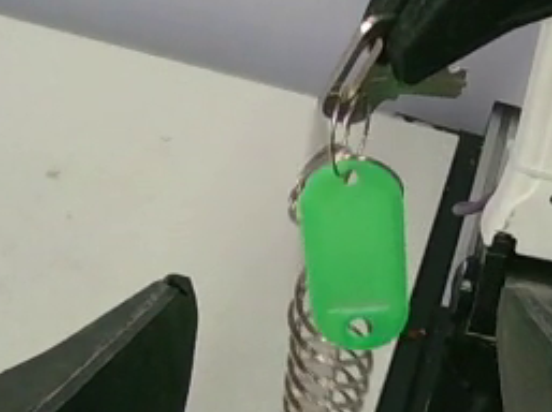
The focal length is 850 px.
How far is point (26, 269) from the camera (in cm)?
64.1
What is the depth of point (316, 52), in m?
0.837
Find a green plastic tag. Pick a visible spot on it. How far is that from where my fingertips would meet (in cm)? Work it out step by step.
Where the fingertips would meet: at (340, 302), depth ≈ 14.9 cm
Green plastic tag: at (353, 204), depth ≈ 16.9 cm
Ahead = object depth − fingertip depth = 16.9 − 14.9 = 2.0 cm
Right of the fingertips ≈ 0.2 cm
Down from the fingertips ≈ -1.7 cm
Total distance = √(ahead² + right² + down²) = √(2.0² + 0.2² + (-1.7)²) = 2.6 cm
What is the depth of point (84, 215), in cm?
68.3
